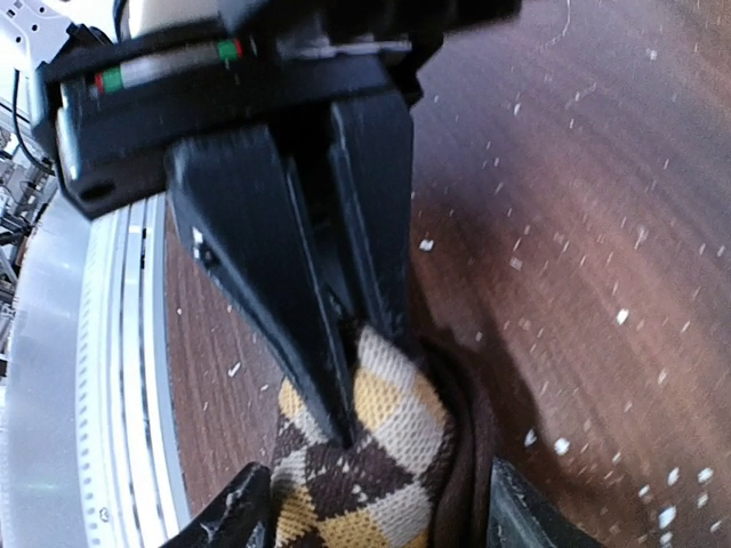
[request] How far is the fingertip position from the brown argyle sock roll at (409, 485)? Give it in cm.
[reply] 1.8cm
